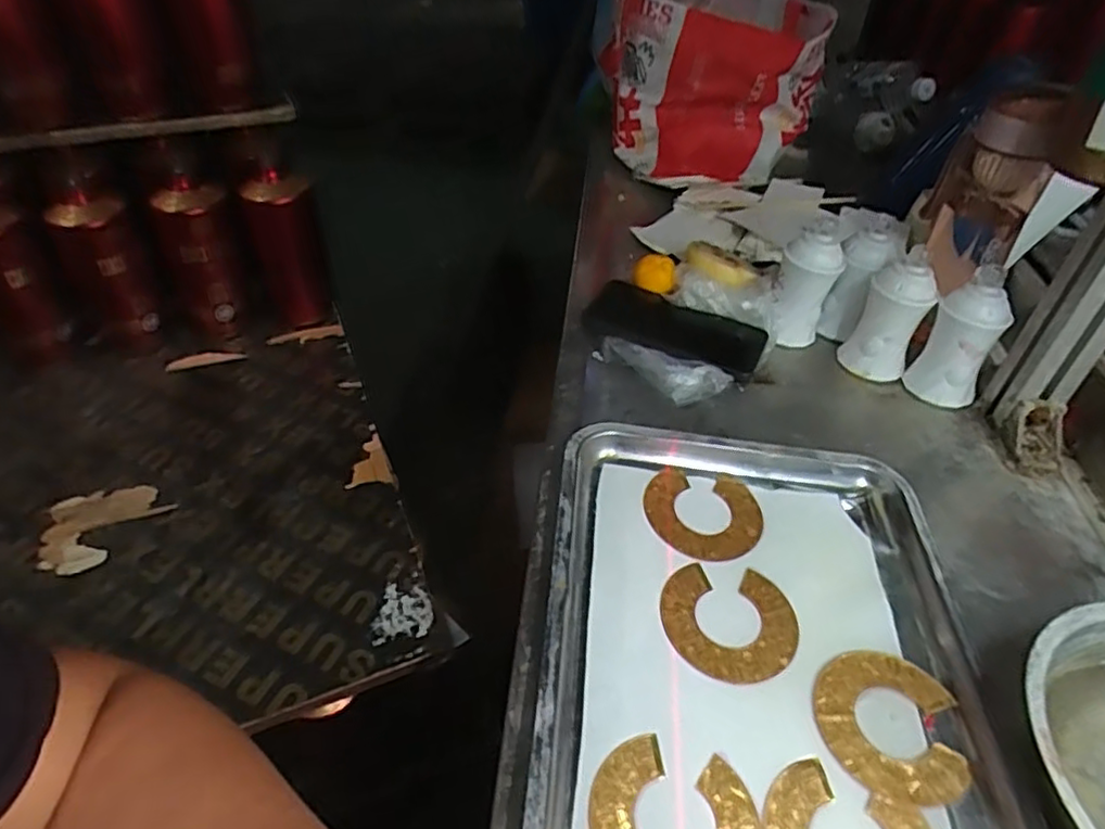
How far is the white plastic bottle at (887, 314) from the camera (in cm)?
62.5
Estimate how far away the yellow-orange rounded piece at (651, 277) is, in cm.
69.9
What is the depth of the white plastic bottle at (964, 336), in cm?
59.8
